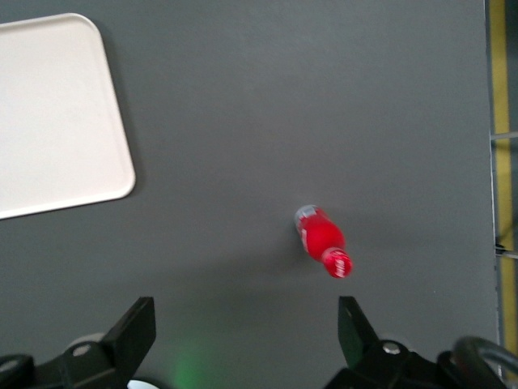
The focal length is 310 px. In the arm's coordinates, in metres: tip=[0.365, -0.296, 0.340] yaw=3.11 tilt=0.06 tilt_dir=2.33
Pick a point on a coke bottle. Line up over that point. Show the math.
Coke bottle: pixel (323, 240)
Where the gripper would land: (248, 191)
Offset right in the picture ≈ 0.089 m
Offset up in the picture ≈ -0.040 m
Picture right, in the arm's axes = (cos(yaw), sin(yaw)) = (cos(3.11), sin(3.11)) = (-1.000, 0.032)
Picture up, in the arm's axes = (-sin(yaw), cos(yaw)) = (-0.032, -1.000)
Move = offset right × picture right + offset up × picture up = 0.089 × (-1.000, 0.032) + (-0.040) × (-0.032, -1.000) = (-0.088, 0.043) m
Target = tip + move = (0.365, -0.296) + (-0.088, 0.043) = (0.277, -0.253) m
Distance to move = √((-0.088)² + 0.043²) = 0.098 m
Lined up to begin with (within 0.02 m)? 0.098 ≥ 0.02, so no
